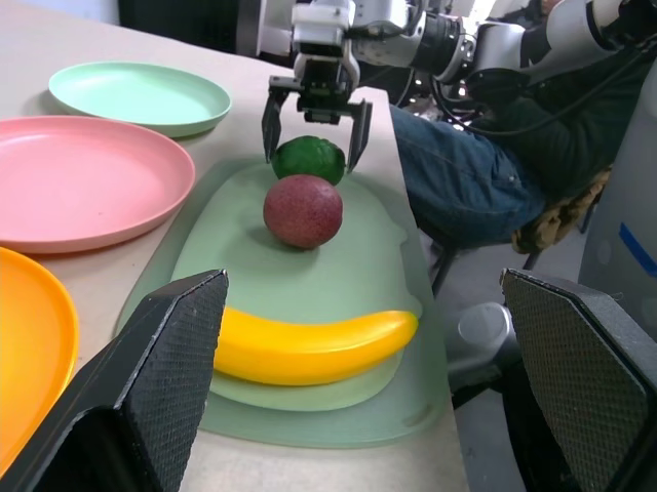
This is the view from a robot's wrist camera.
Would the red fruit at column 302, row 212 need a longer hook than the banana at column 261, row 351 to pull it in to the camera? Yes
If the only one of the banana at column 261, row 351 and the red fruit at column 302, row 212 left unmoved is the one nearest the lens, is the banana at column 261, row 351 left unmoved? Yes
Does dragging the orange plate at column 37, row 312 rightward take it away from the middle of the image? No
